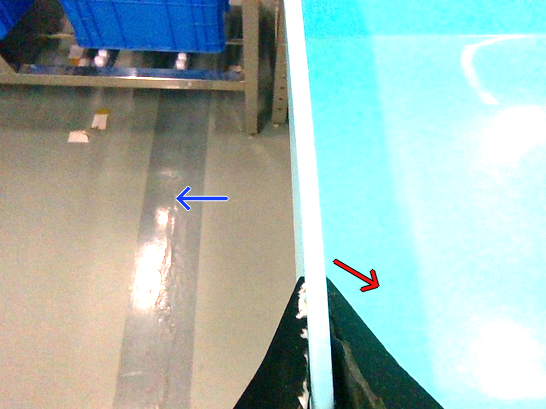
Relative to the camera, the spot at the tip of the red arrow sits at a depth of 0.16 m.
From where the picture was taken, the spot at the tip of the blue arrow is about 1.08 m away.
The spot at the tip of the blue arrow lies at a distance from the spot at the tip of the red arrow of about 0.99 m.
